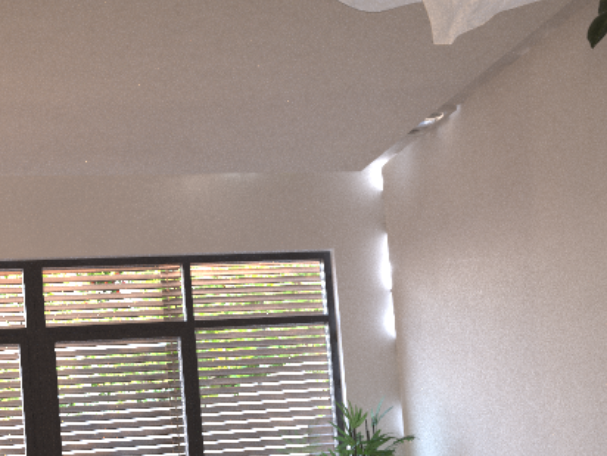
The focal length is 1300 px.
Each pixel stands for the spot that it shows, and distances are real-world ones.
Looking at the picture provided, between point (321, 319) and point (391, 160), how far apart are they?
1.32 m

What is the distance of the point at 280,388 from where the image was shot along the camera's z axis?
992 centimetres

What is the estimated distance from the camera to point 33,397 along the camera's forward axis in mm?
9329

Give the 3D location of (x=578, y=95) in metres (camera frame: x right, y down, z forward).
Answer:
(1.50, -0.71, 7.27)

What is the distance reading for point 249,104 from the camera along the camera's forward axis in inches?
314

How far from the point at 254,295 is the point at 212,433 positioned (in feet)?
3.62

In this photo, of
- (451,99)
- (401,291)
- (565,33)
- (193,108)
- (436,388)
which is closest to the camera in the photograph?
(565,33)

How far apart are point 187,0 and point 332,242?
4.04m

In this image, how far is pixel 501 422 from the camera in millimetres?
8227

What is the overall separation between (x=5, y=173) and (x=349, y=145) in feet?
7.82

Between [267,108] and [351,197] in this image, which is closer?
[267,108]

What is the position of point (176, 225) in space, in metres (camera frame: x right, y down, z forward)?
(-0.95, -0.02, 9.78)

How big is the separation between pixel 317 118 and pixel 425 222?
4.75 ft

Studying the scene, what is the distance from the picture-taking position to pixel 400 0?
172 centimetres

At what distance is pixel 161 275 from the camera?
9850mm

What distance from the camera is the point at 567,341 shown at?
7.38m

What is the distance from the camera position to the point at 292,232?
32.9ft

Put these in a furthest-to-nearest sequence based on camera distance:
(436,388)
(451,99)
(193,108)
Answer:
(436,388) > (451,99) > (193,108)

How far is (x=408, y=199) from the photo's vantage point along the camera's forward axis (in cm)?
976

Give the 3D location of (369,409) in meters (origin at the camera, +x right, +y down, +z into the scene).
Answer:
(0.50, 1.38, 9.89)

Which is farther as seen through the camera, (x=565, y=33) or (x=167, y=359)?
(x=167, y=359)

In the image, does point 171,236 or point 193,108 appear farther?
point 171,236

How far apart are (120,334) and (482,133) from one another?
3055mm
